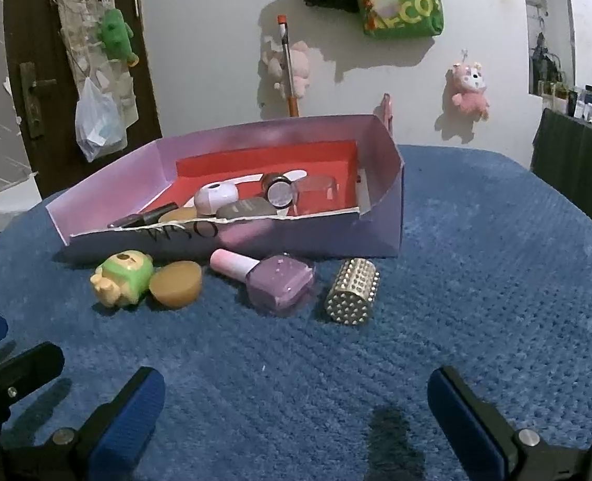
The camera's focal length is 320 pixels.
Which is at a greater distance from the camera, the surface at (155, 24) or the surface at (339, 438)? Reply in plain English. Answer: The surface at (155, 24), it's more distant.
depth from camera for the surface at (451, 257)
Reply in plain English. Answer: Roughly 21.2 cm from the viewpoint.
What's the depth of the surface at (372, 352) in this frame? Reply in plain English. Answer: 15.0 cm, roughly.
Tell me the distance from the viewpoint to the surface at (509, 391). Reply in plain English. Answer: Approximately 11.4 cm.
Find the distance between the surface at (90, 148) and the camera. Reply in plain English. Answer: Depth: 88.4 cm.
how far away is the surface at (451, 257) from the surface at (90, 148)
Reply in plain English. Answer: My estimate is 109.4 cm.
